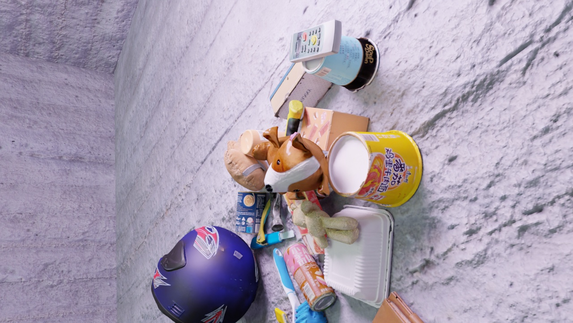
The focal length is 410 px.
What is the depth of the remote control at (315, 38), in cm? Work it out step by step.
Edges: (290, 49), (341, 34)
Real size parallel to the image plane: about 9.6 cm
Apparent size = sqrt((341 - 290)^2 + (49 - 34)^2) = 53 px
Distance = focal length * real size / apparent size = 410 * 9.6 / 53 = 74.3 cm
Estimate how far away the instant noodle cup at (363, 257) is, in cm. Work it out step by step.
Edges: (367, 207), (367, 304)
Real size parallel to the image plane: about 17.9 cm
Apparent size = 304 - 207 = 97 px
Distance = focal length * real size / apparent size = 410 * 17.9 / 97 = 75.7 cm
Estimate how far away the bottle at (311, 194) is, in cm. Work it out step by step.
Edges: (327, 151), (285, 201)
Real size parallel to the image plane: about 13.8 cm
Apparent size = sqrt((327 - 285)^2 + (201 - 151)^2) = 65 px
Distance = focal length * real size / apparent size = 410 * 13.8 / 65 = 87.0 cm
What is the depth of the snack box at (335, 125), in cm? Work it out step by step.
Edges: (302, 118), (367, 130)
Real size parallel to the image plane: about 13.0 cm
Apparent size = sqrt((367 - 302)^2 + (130 - 118)^2) = 66 px
Distance = focal length * real size / apparent size = 410 * 13.0 / 66 = 80.8 cm
